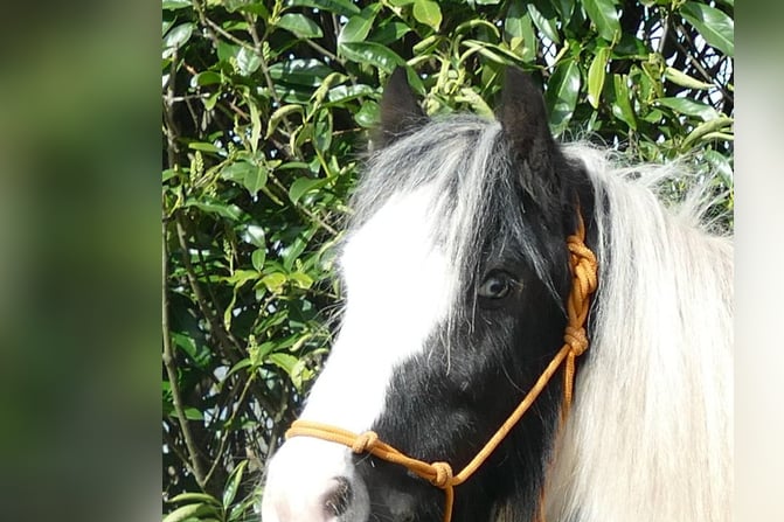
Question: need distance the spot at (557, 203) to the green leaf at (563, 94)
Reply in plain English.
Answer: Measured point to point, the spot at (557, 203) and the green leaf at (563, 94) are 0.25 meters apart.

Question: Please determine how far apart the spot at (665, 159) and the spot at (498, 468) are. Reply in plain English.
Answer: The Euclidean distance from the spot at (665, 159) to the spot at (498, 468) measures 0.46 meters.

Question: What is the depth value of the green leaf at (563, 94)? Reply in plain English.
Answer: The camera sees the green leaf at (563, 94) at a depth of 1.79 meters.

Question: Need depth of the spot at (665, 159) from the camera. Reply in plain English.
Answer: The spot at (665, 159) sits 1.78 meters from the camera.

